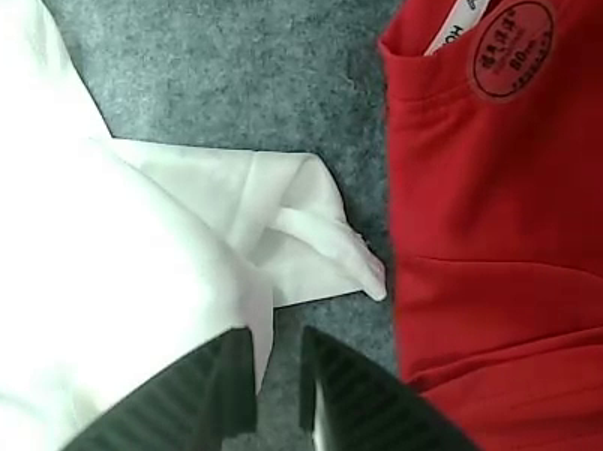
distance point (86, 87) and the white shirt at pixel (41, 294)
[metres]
0.090 m

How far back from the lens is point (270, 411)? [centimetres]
27.0 cm

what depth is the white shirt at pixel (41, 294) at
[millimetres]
220 mm

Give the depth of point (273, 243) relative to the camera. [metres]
0.256 m

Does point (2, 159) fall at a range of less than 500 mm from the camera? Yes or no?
yes

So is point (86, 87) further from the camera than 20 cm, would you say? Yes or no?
yes

